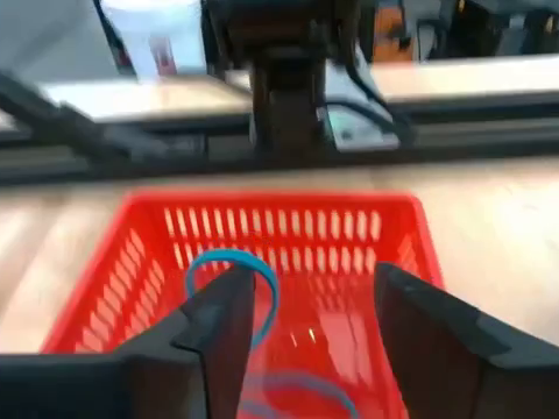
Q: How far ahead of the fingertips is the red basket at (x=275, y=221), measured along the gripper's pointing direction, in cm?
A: 9.3 cm
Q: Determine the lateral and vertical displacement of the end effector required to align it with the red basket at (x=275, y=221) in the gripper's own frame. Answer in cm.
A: 1.4 cm left, 2.1 cm down
